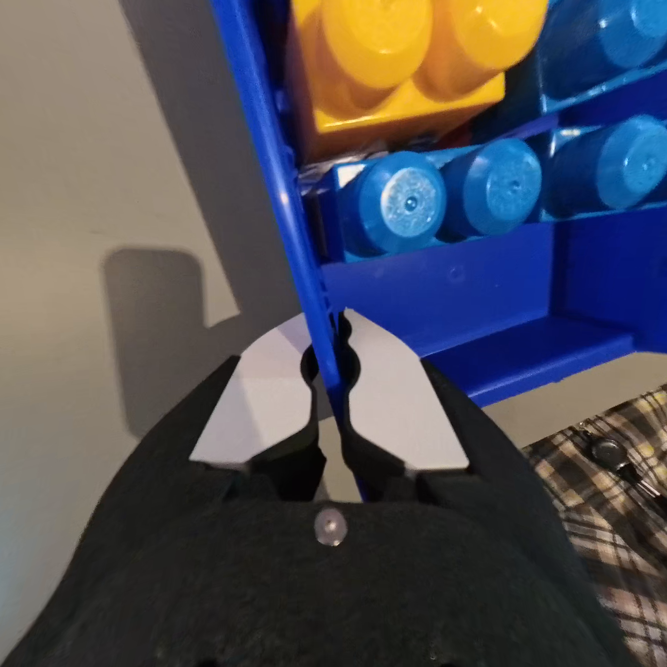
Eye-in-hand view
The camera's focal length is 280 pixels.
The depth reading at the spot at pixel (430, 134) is 11.4 centimetres.
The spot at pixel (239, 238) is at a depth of 16.1 centimetres.
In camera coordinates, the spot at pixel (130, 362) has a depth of 17.1 centimetres.
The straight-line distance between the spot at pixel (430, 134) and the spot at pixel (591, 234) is 14.4 centimetres.
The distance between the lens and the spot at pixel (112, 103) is 13.1 centimetres.
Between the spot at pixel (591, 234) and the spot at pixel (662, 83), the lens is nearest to the spot at pixel (662, 83).
